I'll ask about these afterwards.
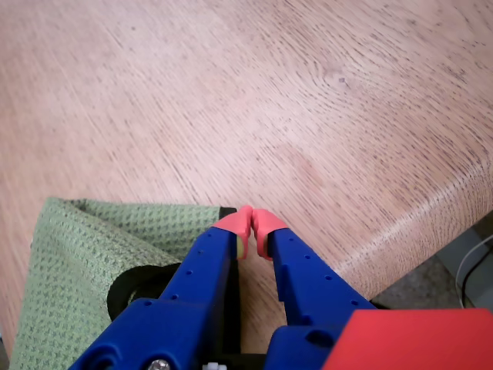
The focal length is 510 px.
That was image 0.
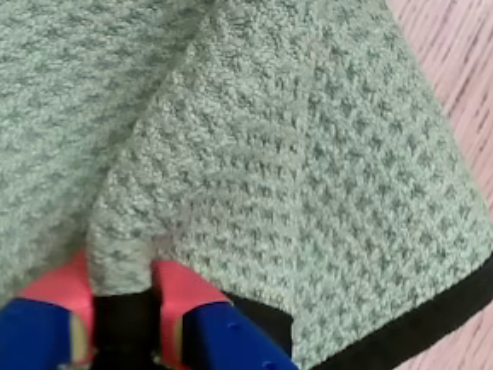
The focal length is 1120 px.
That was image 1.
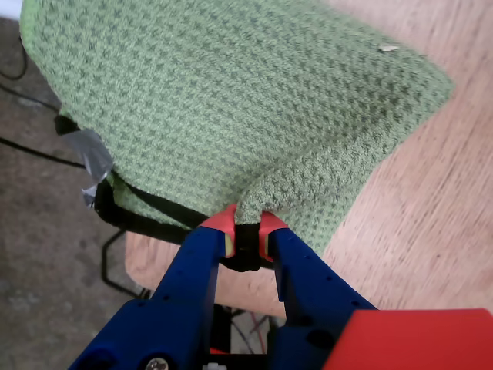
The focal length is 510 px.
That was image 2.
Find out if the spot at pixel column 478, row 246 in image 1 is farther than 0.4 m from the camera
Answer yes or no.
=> no
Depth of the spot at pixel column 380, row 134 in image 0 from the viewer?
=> Looks like 0.235 m.
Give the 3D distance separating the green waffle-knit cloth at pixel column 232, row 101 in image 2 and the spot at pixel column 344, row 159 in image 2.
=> About 0.051 m apart.
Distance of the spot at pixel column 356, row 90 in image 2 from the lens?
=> That's 0.207 m.
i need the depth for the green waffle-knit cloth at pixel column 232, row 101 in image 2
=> It's about 0.204 m away.
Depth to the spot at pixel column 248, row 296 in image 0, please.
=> About 0.222 m.
